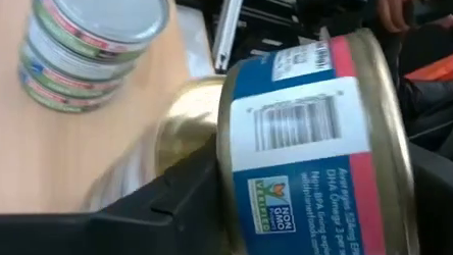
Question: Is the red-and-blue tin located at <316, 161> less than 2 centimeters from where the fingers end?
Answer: no

